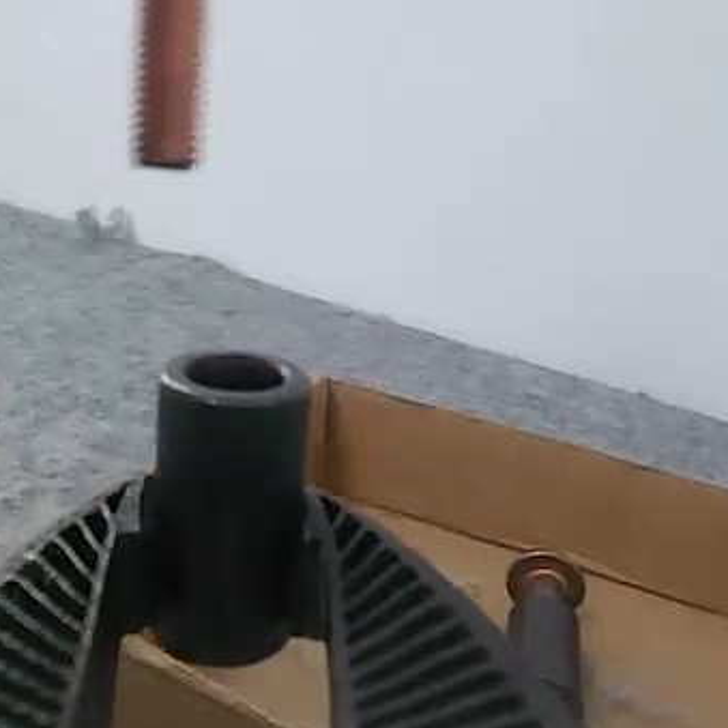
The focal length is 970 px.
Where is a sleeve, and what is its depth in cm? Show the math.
Location: (228, 492)
Edge pixels: (224, 350), (227, 664)
Size in the image = sqrt((227 - 224)^2 + (664 - 350)^2) = 314 px
Real size ≈ 3.8 cm
Depth = focal length * real size / size in the image = 970 * 3.8 / 314 = 11.7 cm
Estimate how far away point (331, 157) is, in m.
0.44
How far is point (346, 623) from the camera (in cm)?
9.6
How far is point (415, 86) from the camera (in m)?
0.41
